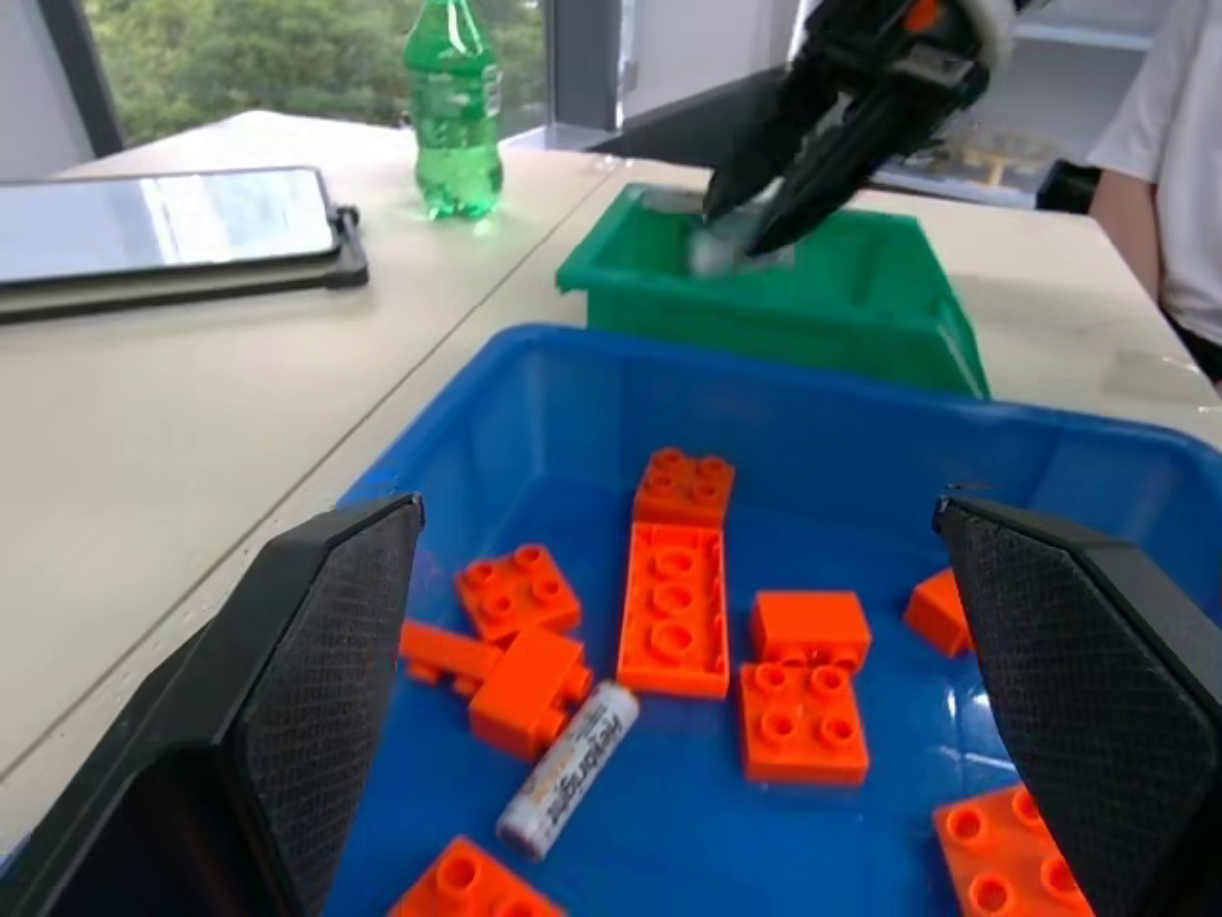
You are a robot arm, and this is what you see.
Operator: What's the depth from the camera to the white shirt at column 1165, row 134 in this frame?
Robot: 848 millimetres.
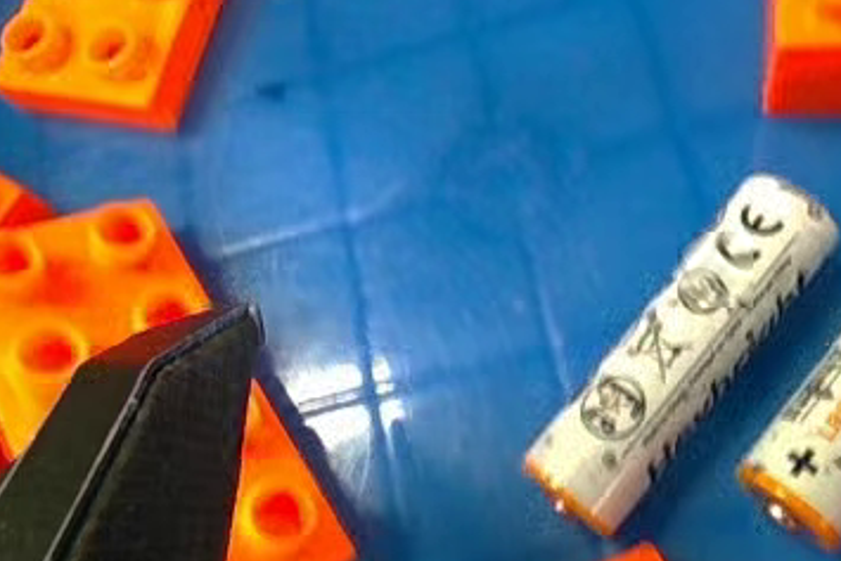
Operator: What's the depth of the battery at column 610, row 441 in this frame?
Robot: 116 millimetres.
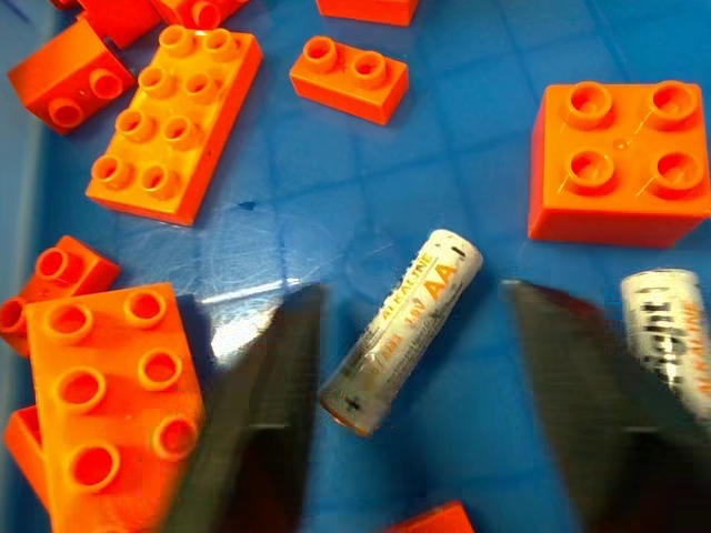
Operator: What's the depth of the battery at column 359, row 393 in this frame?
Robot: 96 millimetres.
